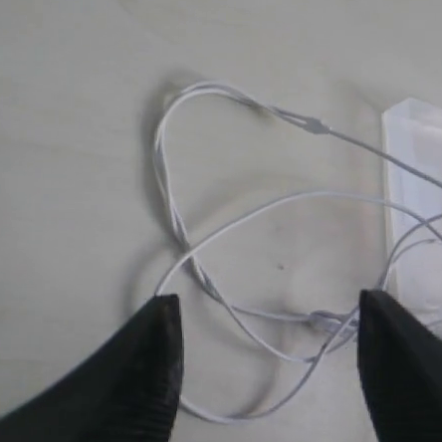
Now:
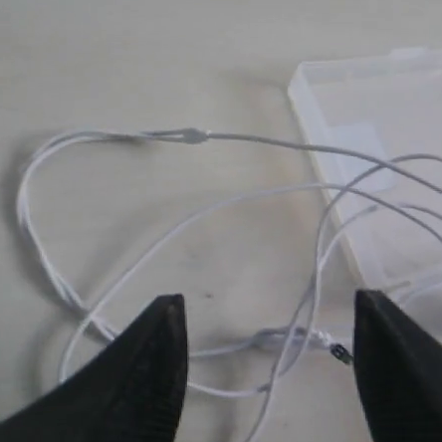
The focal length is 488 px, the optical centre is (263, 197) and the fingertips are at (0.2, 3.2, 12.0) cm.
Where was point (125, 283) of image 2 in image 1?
[223, 233]
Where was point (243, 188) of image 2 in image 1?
[330, 185]
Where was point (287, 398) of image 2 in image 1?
[329, 374]
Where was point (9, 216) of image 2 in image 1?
[147, 139]
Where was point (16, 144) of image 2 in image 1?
[165, 75]
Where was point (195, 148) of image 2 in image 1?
[306, 136]
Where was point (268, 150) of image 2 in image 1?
[356, 160]
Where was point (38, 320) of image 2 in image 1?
[146, 239]
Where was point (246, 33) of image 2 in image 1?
[363, 52]
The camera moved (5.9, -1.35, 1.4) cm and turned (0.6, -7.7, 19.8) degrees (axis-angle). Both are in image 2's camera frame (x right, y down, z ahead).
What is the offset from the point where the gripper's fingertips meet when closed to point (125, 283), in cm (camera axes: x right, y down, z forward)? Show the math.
In image 1: (223, 233)
Lens distortion: small
Without the rotation = (223, 233) rotated by (-0.6, 7.7, -19.8) degrees = (303, 238)
Shift in x = 303 - 125 = 178 px
Pixels from centre = 303 - 263 = 40 px
Depth = (focal length × move right - pixels from centre × move ahead) / shift = (488 × 5.9 - 40 × 1.4) / 178 = (2879.2 - 56) / 178 = 2823.2 / 178 = 15.9 cm
Right of the camera = (x - centre x) × depth / focal length = (125 - 263) × 15.9 / 488 = -4.5 cm
Down from the camera = (y - centre y) × depth / focal length = (283 - 197) × 15.9 / 488 = 2.8 cm
Offset = (right, down, depth) - fingertips = (-4.5, 2.8, 15.9) - (0.2, 3.2, 12.0) = (-4.7, -0.4, 3.9) cm
Would the fingertips close on that exact spot? no
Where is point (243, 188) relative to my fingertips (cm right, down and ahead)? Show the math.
In image 1: (330, 185)
Lens distortion: small
Without the rotation = (330, 185) rotated by (-0.6, 7.7, -19.8) degrees = (390, 156)
Shift in x = 390 - 243 = 147 px
Pixels from centre = 390 - 263 = 127 px
Depth = (focal length × move right - pixels from centre × move ahead) / shift = (488 × 5.9 - 127 × 1.4) / 147 = (2879.2 - 177.8) / 147 = 2701.4 / 147 = 18.4 cm
Right of the camera = (x - centre x) × depth / focal length = (243 - 263) × 18.4 / 488 = -0.8 cm
Down from the camera = (y - centre y) × depth / focal length = (188 - 197) × 18.4 / 488 = -0.3 cm
Offset = (right, down, depth) - fingertips = (-0.8, -0.3, 18.4) - (0.2, 3.2, 12.0) = (-1.0, -3.5, 6.4) cm
Would the fingertips close on that exact spot? no
